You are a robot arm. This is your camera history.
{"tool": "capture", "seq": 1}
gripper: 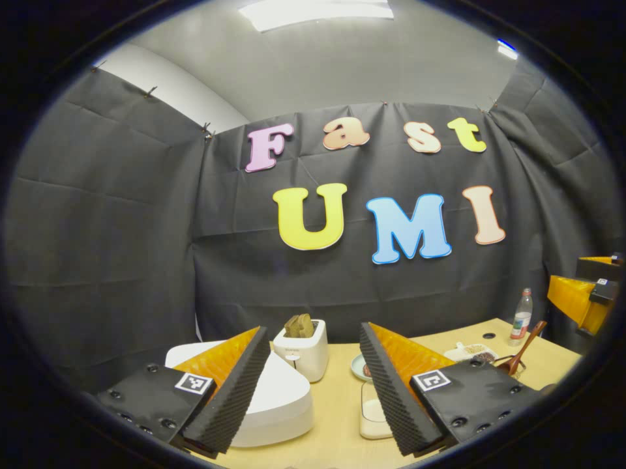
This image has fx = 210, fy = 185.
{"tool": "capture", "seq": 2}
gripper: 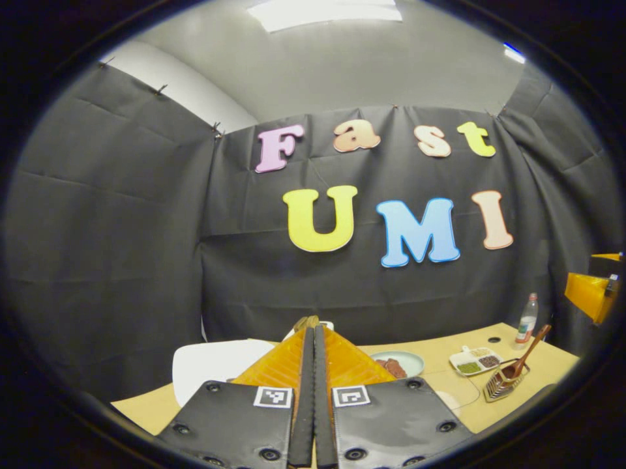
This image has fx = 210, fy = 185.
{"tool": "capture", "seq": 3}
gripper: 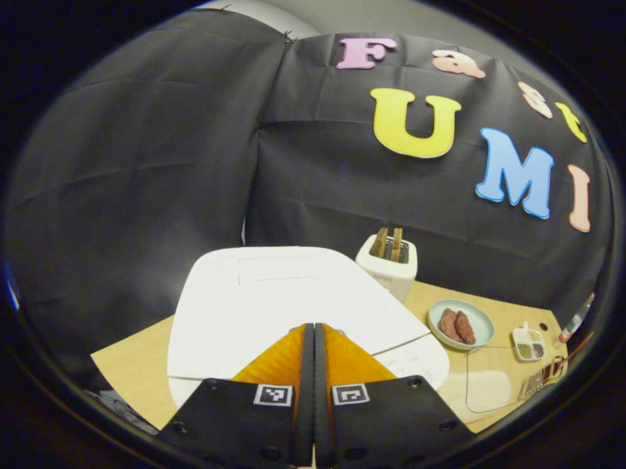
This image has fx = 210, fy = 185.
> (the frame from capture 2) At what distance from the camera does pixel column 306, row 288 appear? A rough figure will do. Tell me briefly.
The camera is 0.91 m from pixel column 306, row 288.
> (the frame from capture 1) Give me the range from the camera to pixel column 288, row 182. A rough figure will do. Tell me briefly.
Roughly 1.03 m from the viewpoint.
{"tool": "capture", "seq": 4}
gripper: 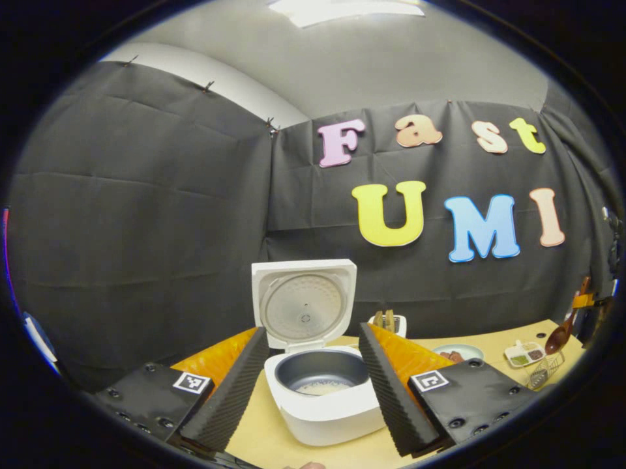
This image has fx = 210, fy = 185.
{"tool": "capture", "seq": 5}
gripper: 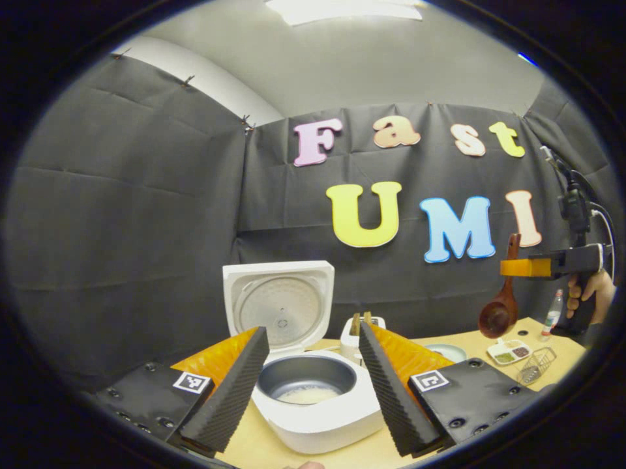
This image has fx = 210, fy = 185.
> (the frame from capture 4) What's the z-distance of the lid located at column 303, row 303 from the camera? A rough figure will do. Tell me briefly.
0.49 m from the camera.
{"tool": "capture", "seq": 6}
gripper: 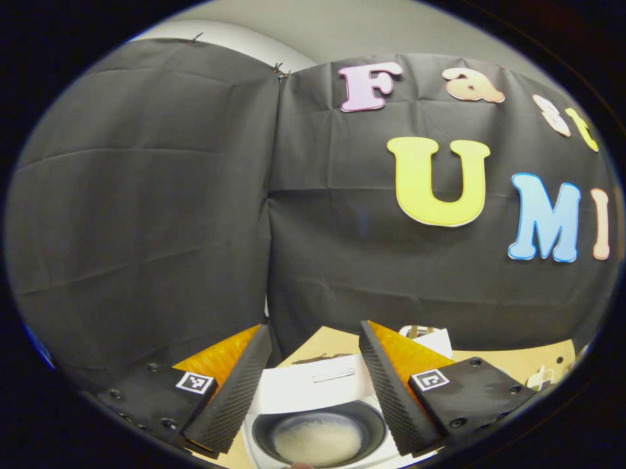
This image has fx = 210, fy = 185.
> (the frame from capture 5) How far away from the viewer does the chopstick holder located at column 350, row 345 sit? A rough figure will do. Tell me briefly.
I'd say 0.51 m.
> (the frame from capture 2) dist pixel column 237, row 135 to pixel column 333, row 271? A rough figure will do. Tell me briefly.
1.25 m or so.
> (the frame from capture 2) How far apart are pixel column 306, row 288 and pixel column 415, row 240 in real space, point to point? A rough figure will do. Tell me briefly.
I get 0.53 m.
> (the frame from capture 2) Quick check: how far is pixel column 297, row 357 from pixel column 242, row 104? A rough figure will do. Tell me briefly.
The distance is about 3.42 m.
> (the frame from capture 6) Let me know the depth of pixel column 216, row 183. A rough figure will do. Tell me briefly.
0.71 m from the camera.
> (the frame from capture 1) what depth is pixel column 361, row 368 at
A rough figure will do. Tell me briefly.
I'd estimate 0.53 m.
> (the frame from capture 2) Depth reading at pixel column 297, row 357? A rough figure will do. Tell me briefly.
Maybe 0.09 m.
